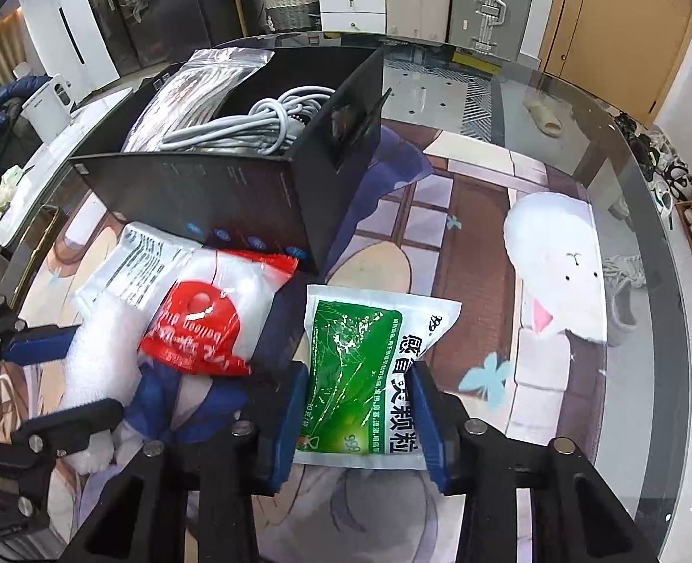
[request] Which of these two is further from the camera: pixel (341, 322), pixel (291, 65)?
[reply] Pixel (291, 65).
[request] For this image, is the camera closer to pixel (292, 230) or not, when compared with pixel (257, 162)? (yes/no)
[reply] No.
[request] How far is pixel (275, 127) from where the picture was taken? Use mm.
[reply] 127mm.
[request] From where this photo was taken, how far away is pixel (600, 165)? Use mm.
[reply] 284mm.
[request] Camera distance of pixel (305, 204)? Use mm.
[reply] 111mm.
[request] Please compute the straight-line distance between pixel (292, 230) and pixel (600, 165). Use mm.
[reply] 428mm.
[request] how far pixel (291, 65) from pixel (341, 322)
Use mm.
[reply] 167mm.
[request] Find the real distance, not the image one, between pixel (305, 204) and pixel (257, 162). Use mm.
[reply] 26mm.
